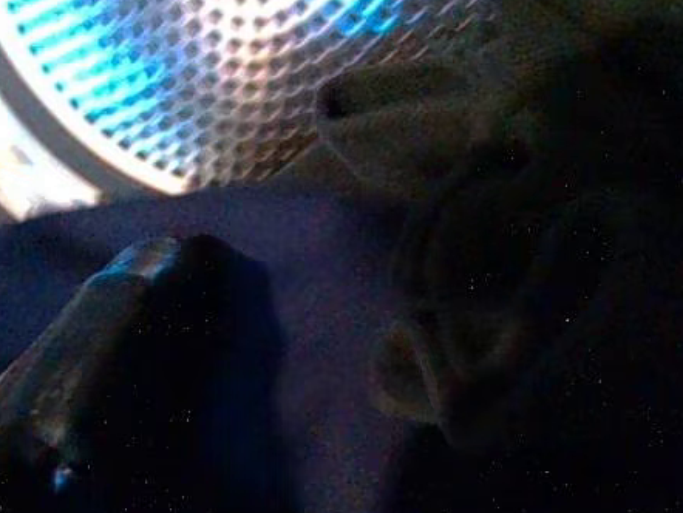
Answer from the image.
Range to the perforated back wall at [198, 5]?
37.3 centimeters
What's the length of the vector from the perforated back wall at [198, 5] to the surface at [147, 138]?
9.3 centimeters
In three-dimensional space, how far apart are the surface at [95, 73] and the crumpled pale garment at [552, 98]?
35.5 centimeters
Is distance camera to the surface at [129, 156] smaller than 81 centimeters? Return a boolean.
true
Depth-wise, the surface at [33, 180] or the crumpled pale garment at [552, 98]: which comes first?
the crumpled pale garment at [552, 98]
